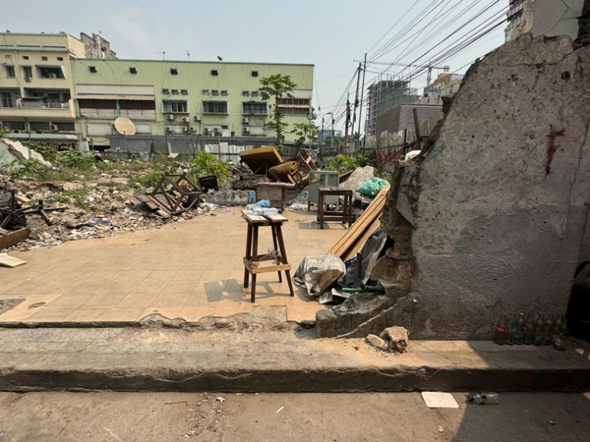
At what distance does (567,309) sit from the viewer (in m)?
2.84

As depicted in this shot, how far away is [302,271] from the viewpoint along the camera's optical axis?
4.19m

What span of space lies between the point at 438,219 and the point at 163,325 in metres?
2.88

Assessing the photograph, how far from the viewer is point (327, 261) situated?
13.2ft

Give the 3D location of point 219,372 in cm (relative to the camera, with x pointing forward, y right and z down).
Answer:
(245, -60, 121)

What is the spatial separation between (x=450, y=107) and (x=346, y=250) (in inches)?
92.6

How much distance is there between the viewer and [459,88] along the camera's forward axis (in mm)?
2539

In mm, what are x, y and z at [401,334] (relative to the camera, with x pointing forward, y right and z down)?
(2697, 935, 993)

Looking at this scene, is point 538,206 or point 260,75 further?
point 260,75

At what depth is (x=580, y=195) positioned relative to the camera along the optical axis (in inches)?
100

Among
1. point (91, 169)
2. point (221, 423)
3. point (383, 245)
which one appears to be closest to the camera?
point (221, 423)

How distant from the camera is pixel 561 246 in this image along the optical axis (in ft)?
8.63

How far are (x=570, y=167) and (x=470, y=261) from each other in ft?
3.54

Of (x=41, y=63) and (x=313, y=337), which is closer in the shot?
(x=313, y=337)

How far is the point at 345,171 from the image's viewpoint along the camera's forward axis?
48.5ft

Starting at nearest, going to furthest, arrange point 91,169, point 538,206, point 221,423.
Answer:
point 221,423 → point 538,206 → point 91,169

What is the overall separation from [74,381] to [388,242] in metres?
3.18

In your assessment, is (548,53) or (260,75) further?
(260,75)

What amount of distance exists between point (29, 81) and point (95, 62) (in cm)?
823

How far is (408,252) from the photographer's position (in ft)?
9.32

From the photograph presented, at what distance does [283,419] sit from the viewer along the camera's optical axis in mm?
2227

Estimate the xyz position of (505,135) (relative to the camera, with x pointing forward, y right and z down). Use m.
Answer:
(2.51, 1.72, -0.70)

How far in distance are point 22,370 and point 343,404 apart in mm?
2575
